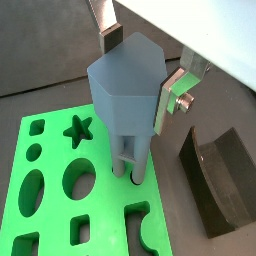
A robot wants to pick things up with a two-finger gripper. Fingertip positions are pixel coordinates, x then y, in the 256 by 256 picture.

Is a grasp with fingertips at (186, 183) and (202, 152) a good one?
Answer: Yes

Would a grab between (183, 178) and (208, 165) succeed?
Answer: Yes

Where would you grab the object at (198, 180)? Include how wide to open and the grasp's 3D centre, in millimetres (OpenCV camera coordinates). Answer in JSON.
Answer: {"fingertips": [[184, 184], [213, 184]], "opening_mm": 48, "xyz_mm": [124, 70, 260]}

